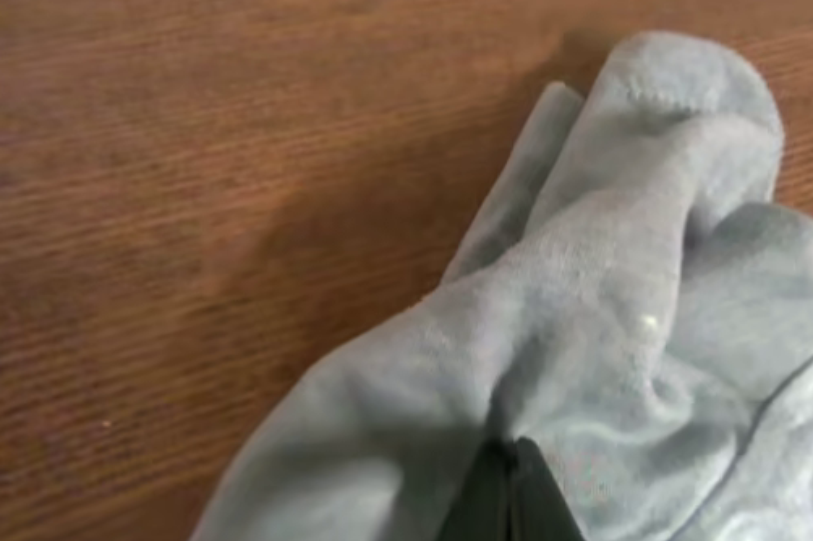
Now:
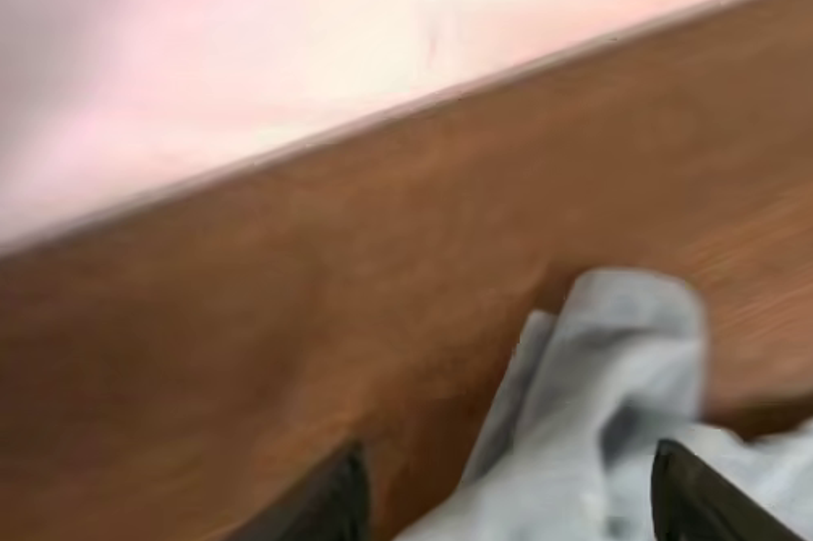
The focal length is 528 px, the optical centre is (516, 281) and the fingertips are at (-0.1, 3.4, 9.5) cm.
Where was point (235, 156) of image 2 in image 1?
out of view
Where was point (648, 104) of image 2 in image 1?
out of view
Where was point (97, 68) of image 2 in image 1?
out of view
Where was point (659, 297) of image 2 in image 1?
[730, 75]
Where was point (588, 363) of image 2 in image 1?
[635, 149]
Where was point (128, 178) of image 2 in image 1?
out of view
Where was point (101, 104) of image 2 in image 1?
out of view
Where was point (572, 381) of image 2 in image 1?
[611, 169]
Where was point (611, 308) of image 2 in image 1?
[668, 81]
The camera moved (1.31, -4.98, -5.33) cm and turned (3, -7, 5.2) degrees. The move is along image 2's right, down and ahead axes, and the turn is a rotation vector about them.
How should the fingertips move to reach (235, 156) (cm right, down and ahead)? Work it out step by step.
Match in image 1: out of view, so can't triangulate
Depth: about 18.3 cm
Right of the camera = (x - centre x) * depth / focal length = (235 - 516) * 18.3 / 528 = -9.7 cm
Down from the camera = (y - centre y) * depth / focal length = (156 - 281) * 18.3 / 528 = -4.3 cm
From the fingertips = (right, down, depth) - fingertips = (-9.7, -4.3, 18.3) - (-0.1, 3.4, 9.5) = (-9.6, -7.7, 8.8) cm
Is that point where the fingertips would close? no
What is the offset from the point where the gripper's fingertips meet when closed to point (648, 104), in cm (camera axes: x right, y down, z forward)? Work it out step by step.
Match in image 1: out of view, so can't triangulate
Depth: about 20.0 cm
Right of the camera = (x - centre x) * depth / focal length = (648 - 516) * 20.0 / 528 = 5.0 cm
Down from the camera = (y - centre y) * depth / focal length = (104 - 281) * 20.0 / 528 = -6.7 cm
From the fingertips = (right, down, depth) - fingertips = (5.0, -6.7, 20.0) - (-0.1, 3.4, 9.5) = (5.1, -10.1, 10.5) cm
Is that point where the fingertips would close? no
